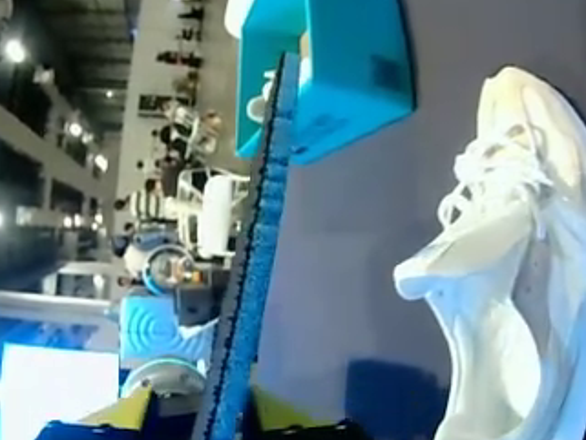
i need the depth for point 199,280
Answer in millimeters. roughly 2911 millimeters
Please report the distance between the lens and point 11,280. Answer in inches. roughly 234.4 inches
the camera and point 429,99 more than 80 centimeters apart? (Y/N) N
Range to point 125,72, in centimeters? roughly 695.9 centimeters
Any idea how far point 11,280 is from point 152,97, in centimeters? roughly 458.0 centimeters
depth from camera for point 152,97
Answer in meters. roughly 6.740 meters
